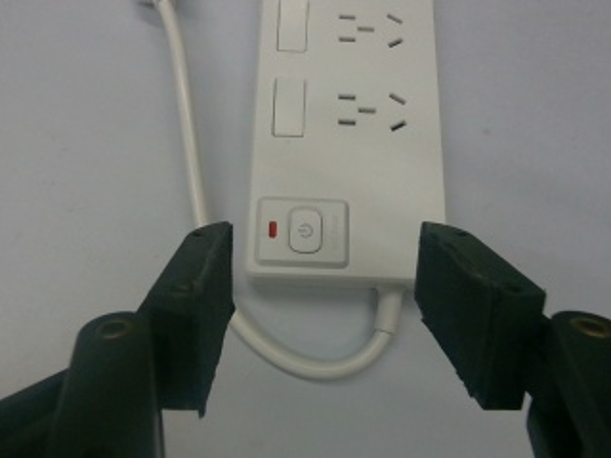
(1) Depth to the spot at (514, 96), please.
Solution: approximately 8.8 inches
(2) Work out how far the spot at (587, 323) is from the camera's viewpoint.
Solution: approximately 2.8 inches
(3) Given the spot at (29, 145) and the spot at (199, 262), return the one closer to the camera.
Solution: the spot at (199, 262)
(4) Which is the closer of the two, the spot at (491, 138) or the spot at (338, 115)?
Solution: the spot at (338, 115)
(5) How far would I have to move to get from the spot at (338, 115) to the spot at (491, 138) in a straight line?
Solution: approximately 3.4 inches
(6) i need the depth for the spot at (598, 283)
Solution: approximately 7.9 inches
